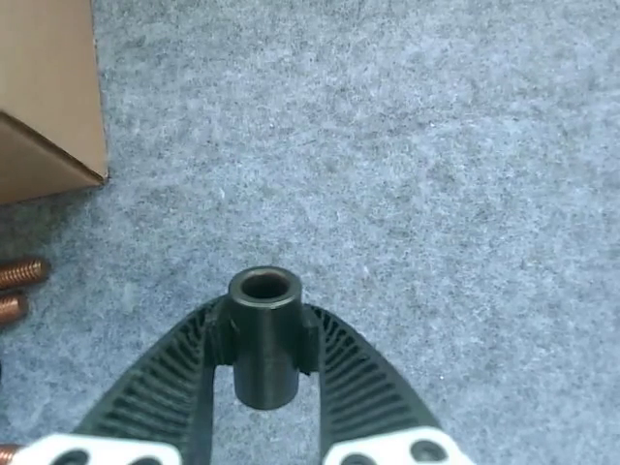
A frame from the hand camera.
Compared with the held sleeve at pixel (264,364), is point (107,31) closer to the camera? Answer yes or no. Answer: No
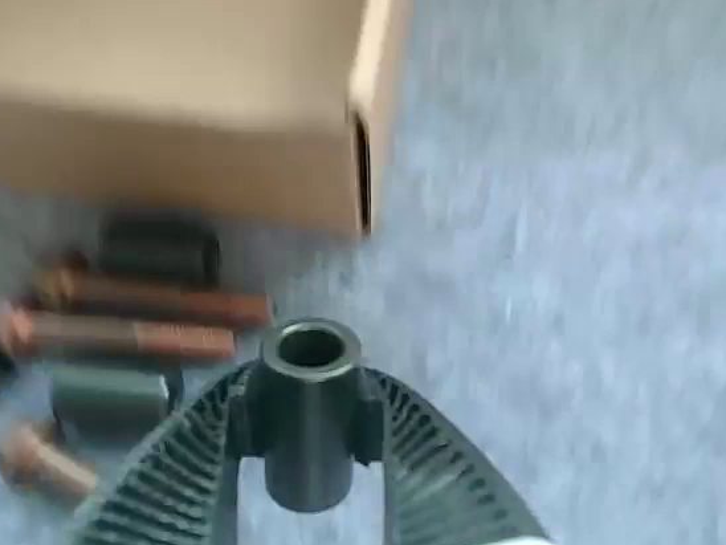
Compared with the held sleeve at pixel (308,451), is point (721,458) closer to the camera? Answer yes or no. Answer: No
